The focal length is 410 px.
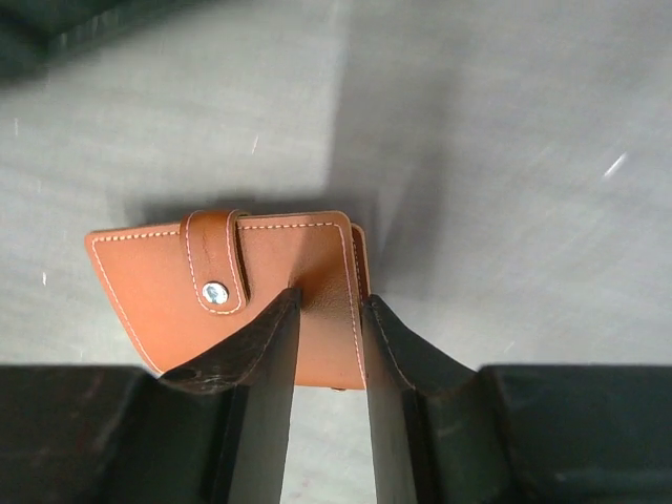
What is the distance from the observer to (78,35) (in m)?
0.142

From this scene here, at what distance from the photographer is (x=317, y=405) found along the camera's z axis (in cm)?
19.7

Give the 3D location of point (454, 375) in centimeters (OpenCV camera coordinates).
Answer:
(2.1, 2.3, 7.5)

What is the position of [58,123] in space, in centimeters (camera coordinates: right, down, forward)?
(-11.1, -5.1, 16.1)

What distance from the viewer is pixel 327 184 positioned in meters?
0.144

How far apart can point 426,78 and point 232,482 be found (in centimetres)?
11.2

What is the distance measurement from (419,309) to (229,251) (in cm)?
7.4

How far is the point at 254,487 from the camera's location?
7.8 centimetres

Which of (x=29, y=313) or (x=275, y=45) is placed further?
(x=29, y=313)

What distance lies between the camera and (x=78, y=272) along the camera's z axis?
19.8cm

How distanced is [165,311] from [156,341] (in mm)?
18

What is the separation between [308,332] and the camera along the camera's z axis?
0.158m

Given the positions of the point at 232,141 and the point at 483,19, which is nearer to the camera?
the point at 483,19

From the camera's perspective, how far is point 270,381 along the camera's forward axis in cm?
8.5

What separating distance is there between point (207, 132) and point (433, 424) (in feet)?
0.426

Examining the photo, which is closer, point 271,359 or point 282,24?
point 271,359

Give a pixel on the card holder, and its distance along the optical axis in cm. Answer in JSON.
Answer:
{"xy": [159, 277], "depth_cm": 16.0}

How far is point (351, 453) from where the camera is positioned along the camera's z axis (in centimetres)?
20.8
